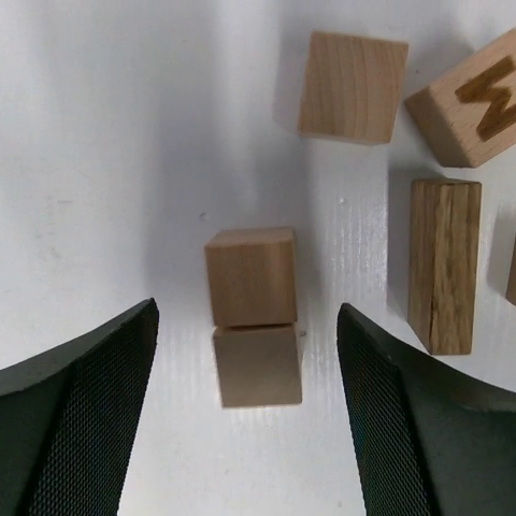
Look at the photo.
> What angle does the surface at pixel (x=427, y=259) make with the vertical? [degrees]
4°
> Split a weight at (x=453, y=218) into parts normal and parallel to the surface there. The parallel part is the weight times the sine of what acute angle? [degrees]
0°
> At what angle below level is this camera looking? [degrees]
76°
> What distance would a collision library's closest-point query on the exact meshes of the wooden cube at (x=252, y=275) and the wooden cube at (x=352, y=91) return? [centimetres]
3 centimetres
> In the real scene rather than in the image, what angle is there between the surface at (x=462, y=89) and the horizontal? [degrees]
1°
